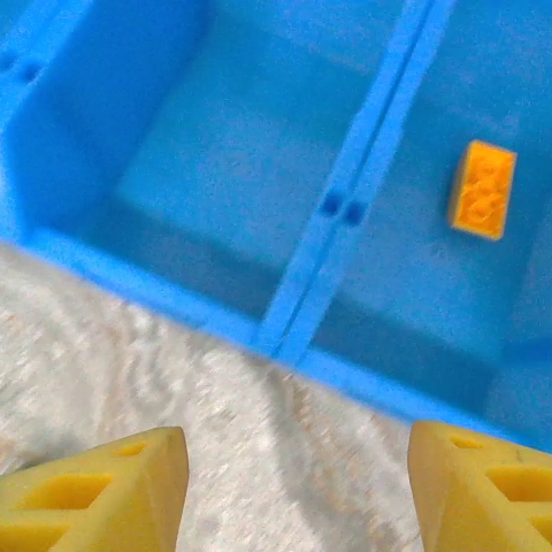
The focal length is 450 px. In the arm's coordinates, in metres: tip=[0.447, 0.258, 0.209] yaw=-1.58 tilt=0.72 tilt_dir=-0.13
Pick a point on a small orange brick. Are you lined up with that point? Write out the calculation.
Small orange brick: at (482, 184)
Spot straight below the gripper: (267, 419)
Offset right in the picture: about 0.144 m
Offset up in the picture: about 0.147 m
Picture right, in the arm's axes = (cos(yaw), sin(yaw)) = (cos(-1.58), sin(-1.58)) = (-0.009, -1.000)
Picture up, in the arm's axes = (-sin(yaw), cos(yaw)) = (1.000, -0.009)
Move = offset right * picture right + offset up * picture up = 0.144 * (-0.009, -1.000) + 0.147 * (1.000, -0.009) = (0.146, -0.145) m
Goal = tip + move = (0.447, 0.258) + (0.146, -0.145) = (0.593, 0.113) m
Length of the move = sqrt(0.146^2 + (-0.145)^2) = 0.206 m
Lined up (within 0.02 m)? 0.206 >= 0.02, so no
